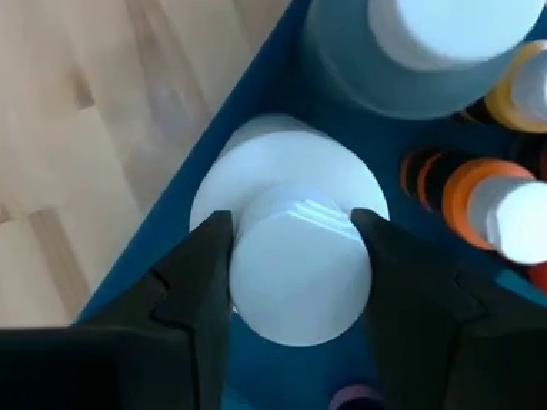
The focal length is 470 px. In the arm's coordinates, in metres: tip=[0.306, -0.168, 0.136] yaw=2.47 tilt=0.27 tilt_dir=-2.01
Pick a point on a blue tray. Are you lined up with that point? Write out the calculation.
Blue tray: pixel (283, 379)
Spot straight below the gripper: (302, 236)
Gap right in the picture ~ -0.006 m
Gap up in the picture ~ -0.125 m
Picture right, in the arm's axes = (cos(yaw), sin(yaw)) = (cos(2.47), sin(2.47)) = (-0.783, 0.622)
Picture up, in the arm's axes = (-sin(yaw), cos(yaw)) = (-0.622, -0.783)
Move = gap right * picture right + gap up * picture up = -0.006 * (-0.783, 0.622) + (-0.125) * (-0.622, -0.783) = (0.082, 0.094) m
Target = tip + move = (0.306, -0.168) + (0.082, 0.094) = (0.388, -0.074) m
Length of the move = sqrt(0.082**2 + 0.094**2) = 0.125 m
Lined up (within 0.02 m)? 0.125 >= 0.02, so no
